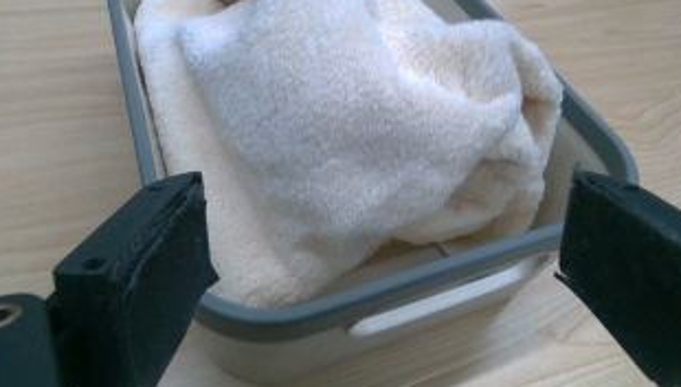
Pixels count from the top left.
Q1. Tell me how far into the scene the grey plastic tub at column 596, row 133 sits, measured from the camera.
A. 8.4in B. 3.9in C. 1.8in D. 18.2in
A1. A. 8.4in

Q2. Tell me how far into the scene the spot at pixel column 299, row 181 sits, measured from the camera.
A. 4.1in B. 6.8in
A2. B. 6.8in

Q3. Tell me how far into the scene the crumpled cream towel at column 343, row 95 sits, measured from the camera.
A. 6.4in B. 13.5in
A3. A. 6.4in

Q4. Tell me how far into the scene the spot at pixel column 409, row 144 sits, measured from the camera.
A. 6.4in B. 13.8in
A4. A. 6.4in

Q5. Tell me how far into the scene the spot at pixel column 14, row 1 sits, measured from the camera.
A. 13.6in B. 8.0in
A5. A. 13.6in

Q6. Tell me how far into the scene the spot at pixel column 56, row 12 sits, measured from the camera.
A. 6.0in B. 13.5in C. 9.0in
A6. B. 13.5in

